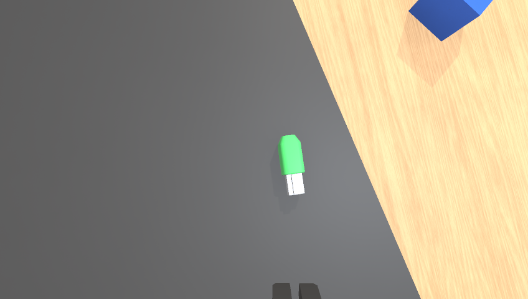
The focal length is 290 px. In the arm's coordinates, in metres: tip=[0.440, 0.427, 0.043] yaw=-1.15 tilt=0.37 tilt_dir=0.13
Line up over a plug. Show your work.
Plug: pixel (291, 164)
Spot straight below the gripper: (256, 226)
Offset right in the picture ≈ 0.024 m
Offset up in the picture ≈ 0.045 m
Picture right, in the arm's axes = (cos(yaw), sin(yaw)) = (cos(-1.15), sin(-1.15)) = (0.408, -0.913)
Picture up, in the arm's axes = (-sin(yaw), cos(yaw)) = (0.913, 0.408)
Move = offset right × picture right + offset up × picture up = 0.024 × (0.408, -0.913) + 0.045 × (0.913, 0.408) = (0.051, -0.004) m
Goal = tip + move = (0.440, 0.427) + (0.051, -0.004) = (0.491, 0.423) m
Distance to move = √(0.051² + (-0.004)²) = 0.051 m
Lined up already (within 0.02 m)? 0.051 ≥ 0.02, so no
